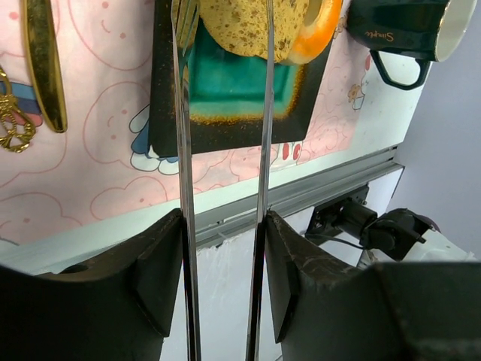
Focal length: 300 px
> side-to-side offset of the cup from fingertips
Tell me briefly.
19.5 cm right to line up with the cup.
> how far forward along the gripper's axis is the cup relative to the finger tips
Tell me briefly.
22.7 cm or so.
